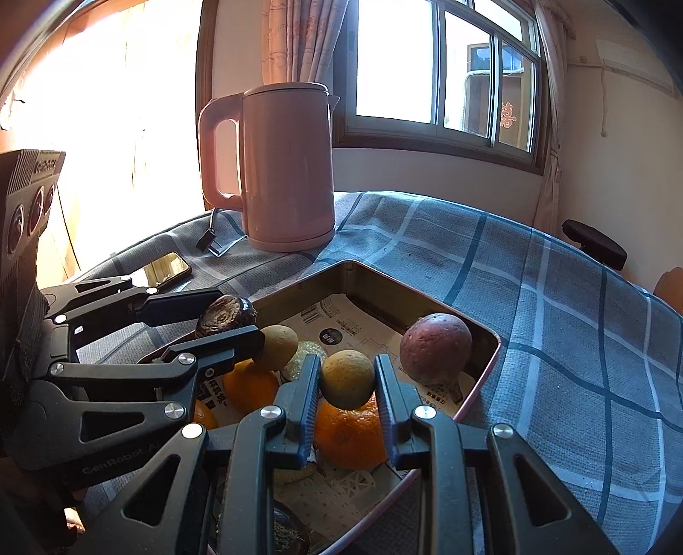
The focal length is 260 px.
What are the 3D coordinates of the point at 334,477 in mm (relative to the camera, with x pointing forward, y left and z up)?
(121, 5, -103)

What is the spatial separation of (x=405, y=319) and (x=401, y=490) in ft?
0.463

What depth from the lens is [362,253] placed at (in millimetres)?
324

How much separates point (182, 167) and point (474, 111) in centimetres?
164.1

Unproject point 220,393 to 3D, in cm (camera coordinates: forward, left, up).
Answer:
(16.0, 8.7, -7.0)

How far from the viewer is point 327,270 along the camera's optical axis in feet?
0.712

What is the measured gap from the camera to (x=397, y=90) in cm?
99.6

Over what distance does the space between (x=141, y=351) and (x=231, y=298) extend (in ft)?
0.439

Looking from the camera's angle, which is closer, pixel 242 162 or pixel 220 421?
pixel 220 421

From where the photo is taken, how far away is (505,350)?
0.200 metres

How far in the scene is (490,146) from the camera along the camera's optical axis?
133.7 cm

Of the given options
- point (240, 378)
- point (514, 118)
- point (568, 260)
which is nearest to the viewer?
point (240, 378)

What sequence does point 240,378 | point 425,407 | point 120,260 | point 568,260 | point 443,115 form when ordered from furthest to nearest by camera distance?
point 443,115 > point 120,260 > point 568,260 > point 240,378 > point 425,407

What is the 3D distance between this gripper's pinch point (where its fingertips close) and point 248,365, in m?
0.062

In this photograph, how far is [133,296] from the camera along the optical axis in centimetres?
11.2

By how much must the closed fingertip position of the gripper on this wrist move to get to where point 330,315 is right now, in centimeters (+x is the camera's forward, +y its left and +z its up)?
(10.3, 1.3, 1.8)

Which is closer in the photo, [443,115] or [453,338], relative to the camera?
[453,338]

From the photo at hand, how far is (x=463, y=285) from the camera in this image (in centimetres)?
28.0

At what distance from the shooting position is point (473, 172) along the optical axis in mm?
1313

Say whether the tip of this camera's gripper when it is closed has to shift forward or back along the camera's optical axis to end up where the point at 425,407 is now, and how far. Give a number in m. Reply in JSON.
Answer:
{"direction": "back", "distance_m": 0.051}

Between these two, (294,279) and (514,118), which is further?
(514,118)

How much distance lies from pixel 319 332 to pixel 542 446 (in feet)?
0.656

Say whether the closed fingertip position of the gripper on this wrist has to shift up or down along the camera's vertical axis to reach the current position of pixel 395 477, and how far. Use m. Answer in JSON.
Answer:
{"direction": "down", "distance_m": 0.067}

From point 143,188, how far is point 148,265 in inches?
31.65

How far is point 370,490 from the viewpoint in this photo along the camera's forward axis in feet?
0.374

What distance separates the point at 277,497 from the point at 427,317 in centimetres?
14.4

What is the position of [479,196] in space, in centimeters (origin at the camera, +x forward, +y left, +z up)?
(142.9, -86.0, 62.1)
